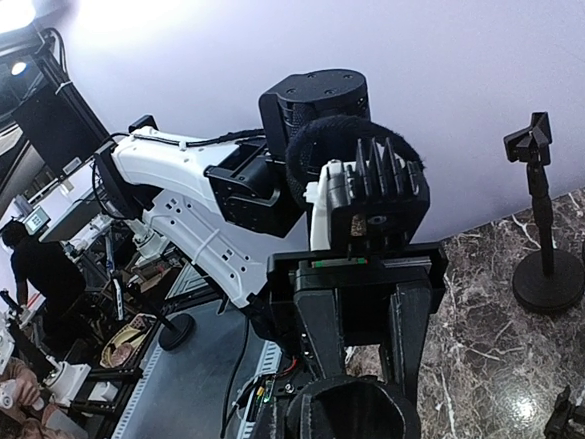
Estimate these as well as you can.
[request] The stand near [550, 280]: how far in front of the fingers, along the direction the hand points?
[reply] About 24.3 cm.
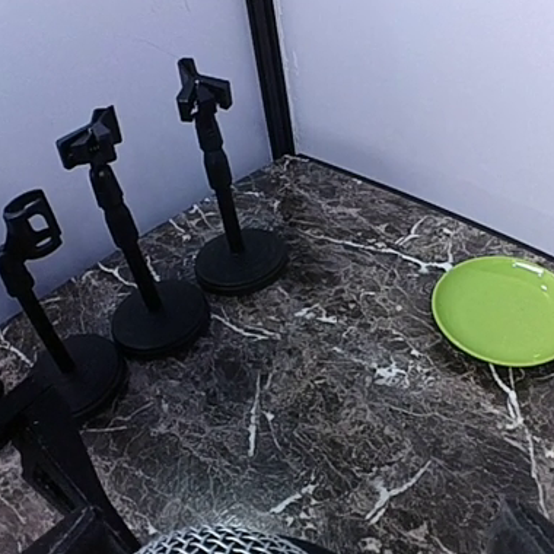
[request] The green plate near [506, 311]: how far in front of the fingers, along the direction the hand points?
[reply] About 34.8 cm.
